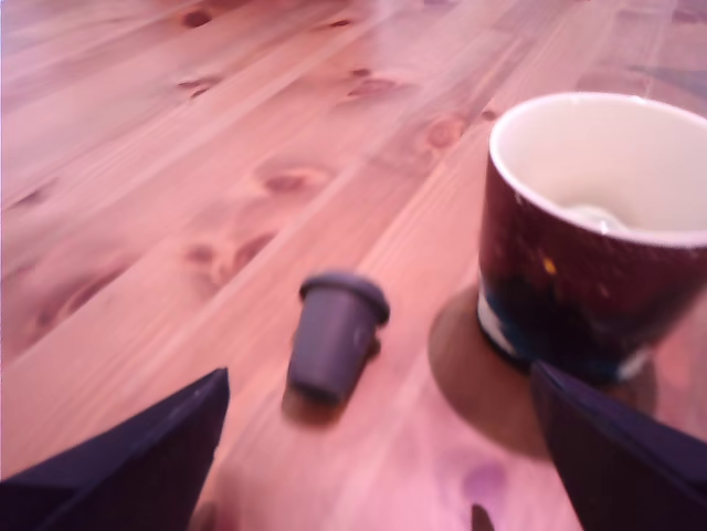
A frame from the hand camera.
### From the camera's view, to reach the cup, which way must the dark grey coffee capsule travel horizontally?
right

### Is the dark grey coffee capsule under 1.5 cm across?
no

